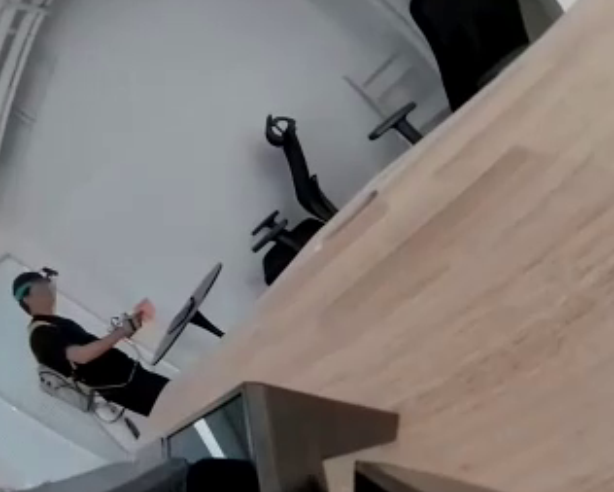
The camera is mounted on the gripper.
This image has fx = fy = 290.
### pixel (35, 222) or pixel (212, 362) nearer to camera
pixel (212, 362)

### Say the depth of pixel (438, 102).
about 1.82 m

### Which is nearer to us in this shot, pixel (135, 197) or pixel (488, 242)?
pixel (488, 242)

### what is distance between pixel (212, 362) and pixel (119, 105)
about 2.15 m

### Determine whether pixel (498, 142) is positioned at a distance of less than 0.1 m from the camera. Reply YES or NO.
NO

